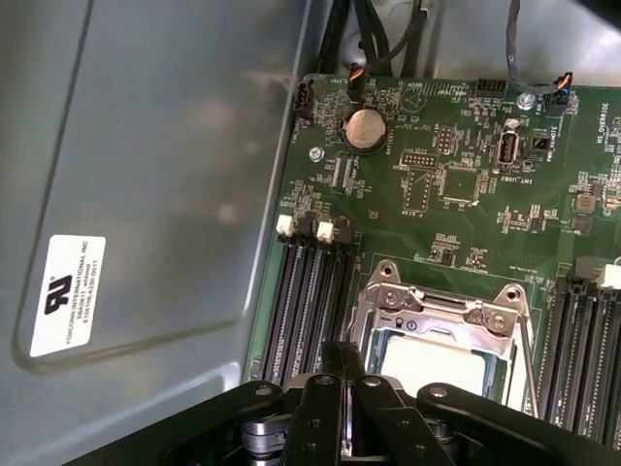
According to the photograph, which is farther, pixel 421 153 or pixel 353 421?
pixel 421 153

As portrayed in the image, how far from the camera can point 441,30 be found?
0.20 meters

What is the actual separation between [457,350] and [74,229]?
0.15m

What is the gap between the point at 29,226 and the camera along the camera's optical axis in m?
0.08

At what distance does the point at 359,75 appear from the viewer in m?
0.18

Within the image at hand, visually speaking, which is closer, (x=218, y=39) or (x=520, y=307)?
(x=218, y=39)

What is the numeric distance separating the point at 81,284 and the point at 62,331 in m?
0.01

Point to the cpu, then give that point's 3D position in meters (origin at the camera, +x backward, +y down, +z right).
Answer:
(433, 361), at (-0.166, 0.054, 0.053)

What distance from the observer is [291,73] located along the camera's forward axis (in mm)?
200

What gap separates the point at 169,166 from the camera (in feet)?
0.41

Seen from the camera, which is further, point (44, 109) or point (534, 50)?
point (534, 50)

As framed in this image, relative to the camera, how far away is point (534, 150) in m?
0.16

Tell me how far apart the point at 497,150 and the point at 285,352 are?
0.454 feet

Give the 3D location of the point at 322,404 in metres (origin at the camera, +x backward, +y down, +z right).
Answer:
(-0.098, 0.043, 0.003)

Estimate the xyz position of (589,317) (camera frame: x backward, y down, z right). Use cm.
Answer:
(-15.4, 3.3, 11.3)

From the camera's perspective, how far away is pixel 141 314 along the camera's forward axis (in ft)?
0.41

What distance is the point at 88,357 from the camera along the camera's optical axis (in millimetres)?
106

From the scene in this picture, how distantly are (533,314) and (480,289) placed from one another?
0.02 meters
